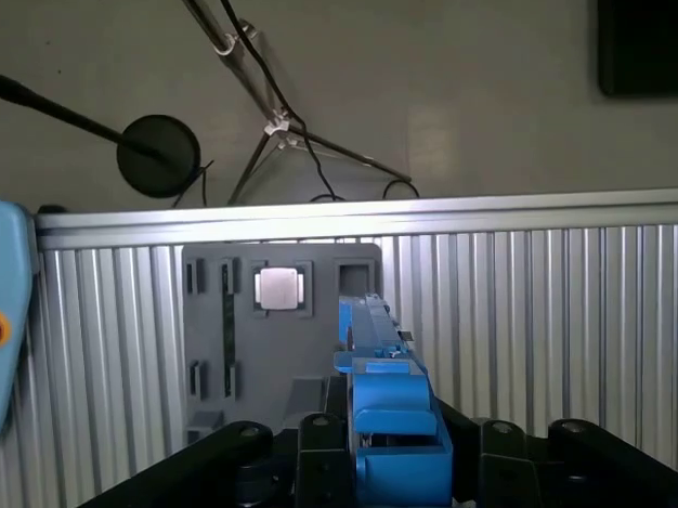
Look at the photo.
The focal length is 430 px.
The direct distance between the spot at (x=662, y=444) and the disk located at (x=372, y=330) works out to 48.5 cm.
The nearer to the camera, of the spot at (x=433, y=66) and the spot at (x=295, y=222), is the spot at (x=295, y=222).
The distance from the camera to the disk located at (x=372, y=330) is 16.5 cm.
